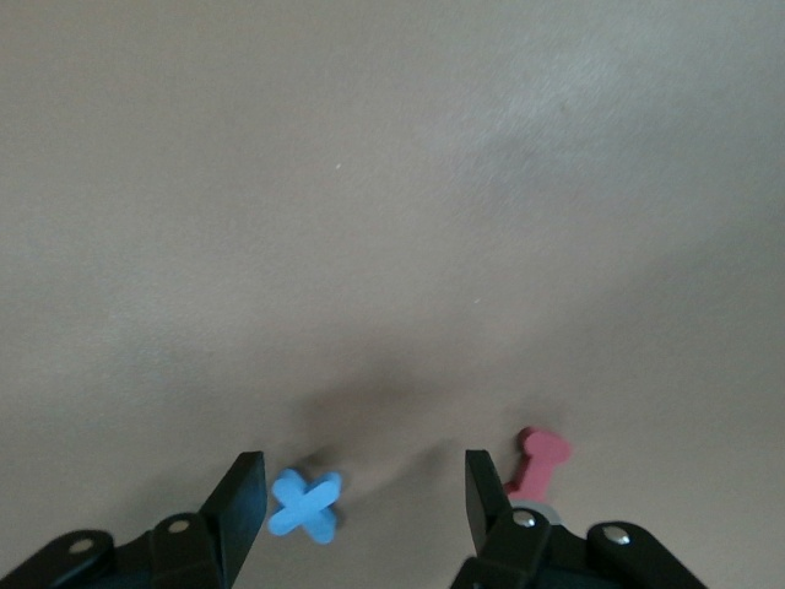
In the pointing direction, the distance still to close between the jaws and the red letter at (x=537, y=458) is 0.01 m.
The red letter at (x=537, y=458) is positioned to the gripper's right.
